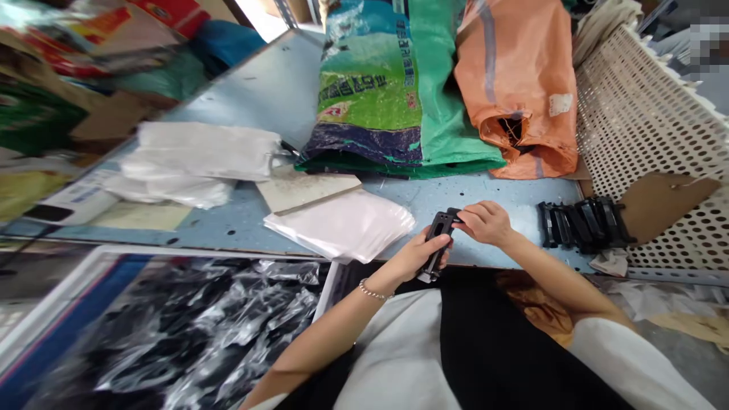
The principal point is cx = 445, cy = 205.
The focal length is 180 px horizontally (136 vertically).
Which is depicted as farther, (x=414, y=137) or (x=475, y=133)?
(x=475, y=133)

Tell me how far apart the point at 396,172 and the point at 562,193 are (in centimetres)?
52.2

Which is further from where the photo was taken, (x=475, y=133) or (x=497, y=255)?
(x=475, y=133)

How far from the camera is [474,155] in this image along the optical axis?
46.6 centimetres

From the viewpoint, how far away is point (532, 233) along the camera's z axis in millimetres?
491

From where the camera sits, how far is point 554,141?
23.21 inches

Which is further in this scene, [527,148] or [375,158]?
[527,148]

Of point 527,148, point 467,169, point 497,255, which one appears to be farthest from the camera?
point 527,148

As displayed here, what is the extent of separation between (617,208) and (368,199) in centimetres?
62.8

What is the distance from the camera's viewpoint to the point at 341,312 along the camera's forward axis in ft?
0.846

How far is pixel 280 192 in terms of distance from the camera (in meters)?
0.407

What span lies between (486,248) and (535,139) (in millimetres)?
508

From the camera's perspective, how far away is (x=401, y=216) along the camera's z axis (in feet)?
1.424

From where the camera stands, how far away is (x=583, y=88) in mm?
659

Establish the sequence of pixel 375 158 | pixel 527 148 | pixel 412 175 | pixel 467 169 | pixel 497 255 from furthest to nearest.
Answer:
1. pixel 527 148
2. pixel 467 169
3. pixel 412 175
4. pixel 497 255
5. pixel 375 158

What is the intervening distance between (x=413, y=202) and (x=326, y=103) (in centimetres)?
48.6

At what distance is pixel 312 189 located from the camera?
422mm

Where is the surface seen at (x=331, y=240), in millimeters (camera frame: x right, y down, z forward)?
(-247, 99, 388)

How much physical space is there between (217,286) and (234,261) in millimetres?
102

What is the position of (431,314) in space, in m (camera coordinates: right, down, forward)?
(-0.028, 0.291, 0.364)

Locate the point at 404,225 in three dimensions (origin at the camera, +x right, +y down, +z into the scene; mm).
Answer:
(-98, 62, 424)

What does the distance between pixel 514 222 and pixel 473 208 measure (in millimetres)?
267

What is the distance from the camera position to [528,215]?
1.700 feet
